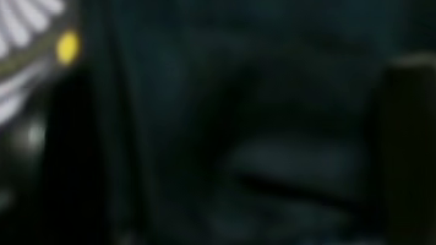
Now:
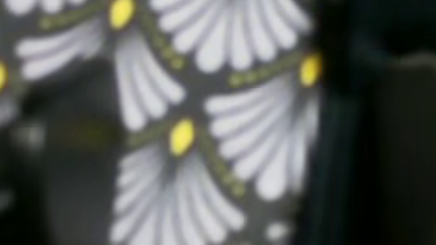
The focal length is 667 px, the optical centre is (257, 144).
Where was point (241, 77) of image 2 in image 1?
out of view
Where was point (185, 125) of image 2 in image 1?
out of view
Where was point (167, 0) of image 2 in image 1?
out of view
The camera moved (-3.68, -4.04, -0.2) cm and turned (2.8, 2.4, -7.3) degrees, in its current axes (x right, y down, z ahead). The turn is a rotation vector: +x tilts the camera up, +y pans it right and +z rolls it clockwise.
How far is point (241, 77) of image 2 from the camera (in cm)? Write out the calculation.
Match in image 1: out of view, so can't triangulate
Estimated depth ≈ 13.0 cm
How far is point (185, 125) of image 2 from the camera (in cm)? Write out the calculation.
Match in image 1: out of view, so can't triangulate
Estimated depth ≈ 13.0 cm
